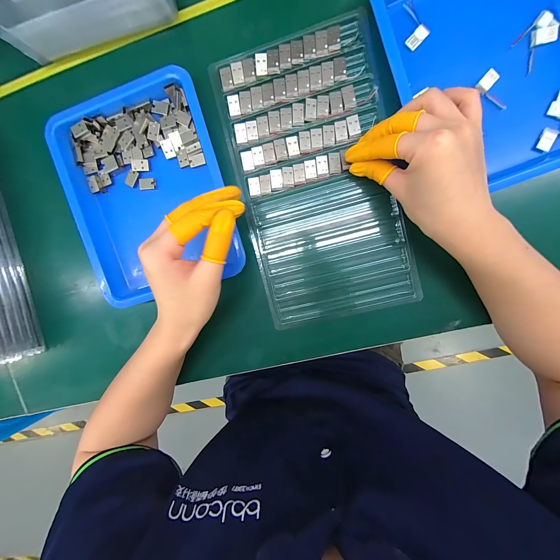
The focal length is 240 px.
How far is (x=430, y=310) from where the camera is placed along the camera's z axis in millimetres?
269

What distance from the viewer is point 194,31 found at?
0.844ft

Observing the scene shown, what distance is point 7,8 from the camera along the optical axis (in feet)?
0.781

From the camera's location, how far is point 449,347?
984 millimetres

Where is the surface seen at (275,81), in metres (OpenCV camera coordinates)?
(-0.005, -0.201, 0.247)

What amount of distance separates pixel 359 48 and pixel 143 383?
0.396 meters

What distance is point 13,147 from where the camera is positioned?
0.305 m

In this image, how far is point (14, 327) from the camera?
0.998 ft

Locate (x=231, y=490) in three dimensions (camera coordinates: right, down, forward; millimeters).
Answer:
(-43, 186, 214)

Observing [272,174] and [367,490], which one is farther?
[272,174]

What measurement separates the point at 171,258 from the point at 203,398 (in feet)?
3.937

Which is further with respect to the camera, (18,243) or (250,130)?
(18,243)

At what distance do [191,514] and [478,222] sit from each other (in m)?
0.330

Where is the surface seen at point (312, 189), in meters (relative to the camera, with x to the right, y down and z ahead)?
(0.035, -0.097, 0.261)

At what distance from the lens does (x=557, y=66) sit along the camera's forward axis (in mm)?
223

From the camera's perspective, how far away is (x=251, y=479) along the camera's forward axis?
0.222 meters

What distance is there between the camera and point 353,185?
257 mm

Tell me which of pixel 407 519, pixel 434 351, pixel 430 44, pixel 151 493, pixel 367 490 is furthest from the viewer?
pixel 434 351

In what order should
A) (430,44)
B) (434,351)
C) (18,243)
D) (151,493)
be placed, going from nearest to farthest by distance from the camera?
(151,493) → (430,44) → (18,243) → (434,351)

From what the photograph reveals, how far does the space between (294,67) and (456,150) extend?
0.590 feet

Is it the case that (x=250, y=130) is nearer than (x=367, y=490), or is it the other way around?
(x=367, y=490)

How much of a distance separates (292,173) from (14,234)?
36.1 centimetres

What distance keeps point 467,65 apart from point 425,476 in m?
0.365
